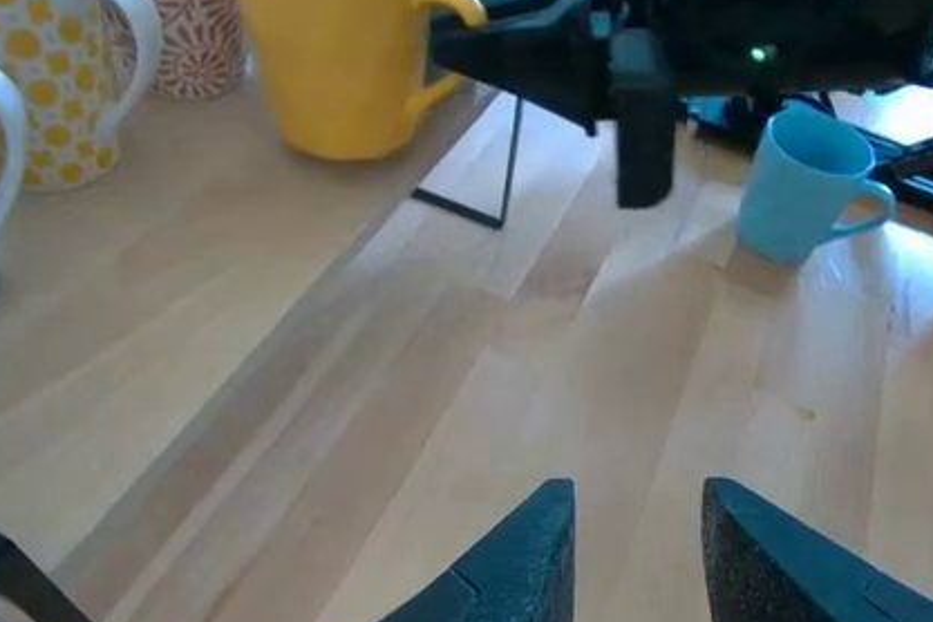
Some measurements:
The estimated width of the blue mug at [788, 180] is 11 centimeters.
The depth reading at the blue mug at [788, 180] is 56 centimeters.
